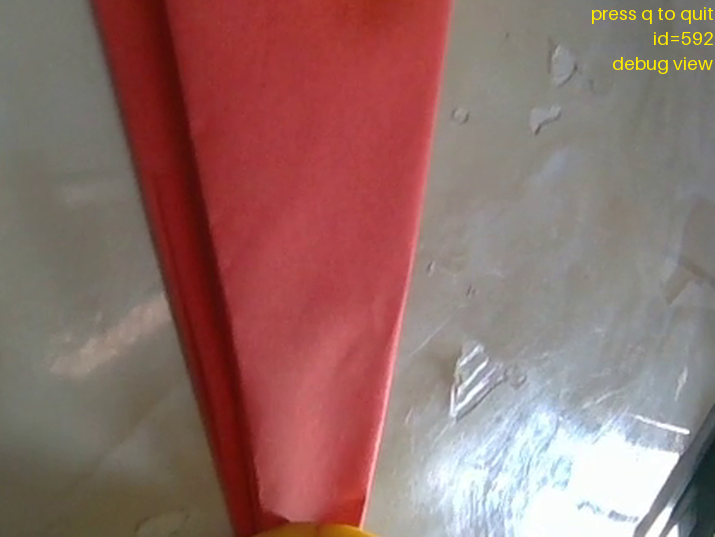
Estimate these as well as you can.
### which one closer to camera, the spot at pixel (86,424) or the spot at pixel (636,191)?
the spot at pixel (86,424)

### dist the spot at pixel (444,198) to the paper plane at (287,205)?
33 mm

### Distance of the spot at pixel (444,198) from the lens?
105 mm

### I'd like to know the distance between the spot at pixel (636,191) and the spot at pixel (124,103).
129 mm

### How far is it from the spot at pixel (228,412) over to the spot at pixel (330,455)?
19 mm

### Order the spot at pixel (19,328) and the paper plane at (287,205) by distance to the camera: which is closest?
the spot at pixel (19,328)

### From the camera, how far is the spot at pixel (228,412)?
79 mm

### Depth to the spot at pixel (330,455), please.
92 mm

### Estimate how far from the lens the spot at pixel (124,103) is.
64 mm

